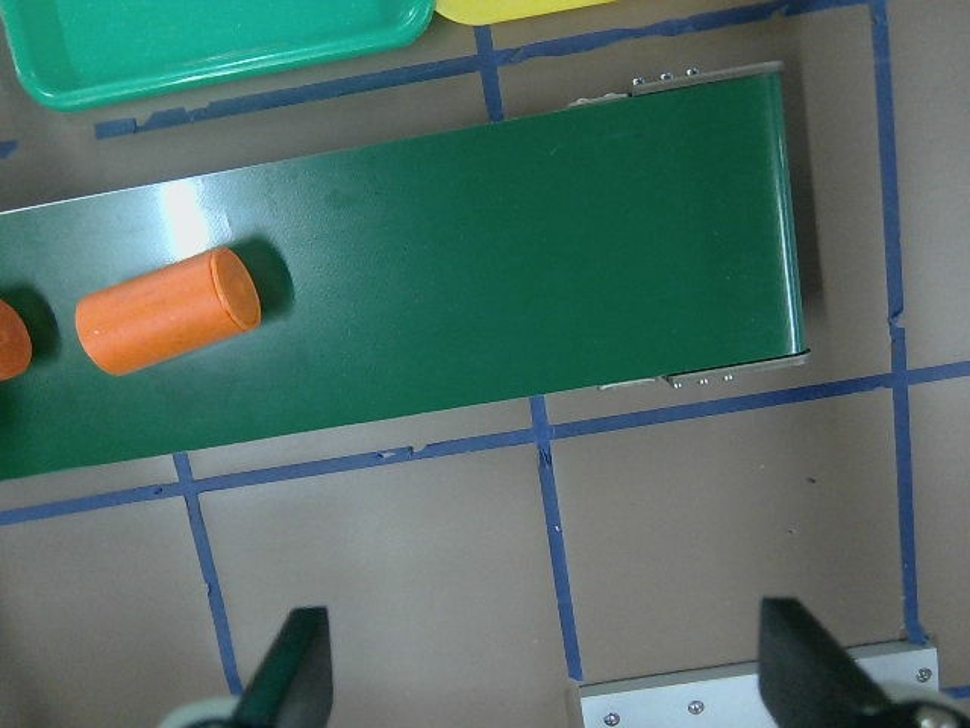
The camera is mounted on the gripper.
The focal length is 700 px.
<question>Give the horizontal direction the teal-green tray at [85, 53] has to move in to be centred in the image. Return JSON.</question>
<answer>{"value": "right"}</answer>
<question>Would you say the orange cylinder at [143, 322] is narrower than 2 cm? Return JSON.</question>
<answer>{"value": false}</answer>
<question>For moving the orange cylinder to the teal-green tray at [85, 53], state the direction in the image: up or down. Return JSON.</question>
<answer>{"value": "up"}</answer>
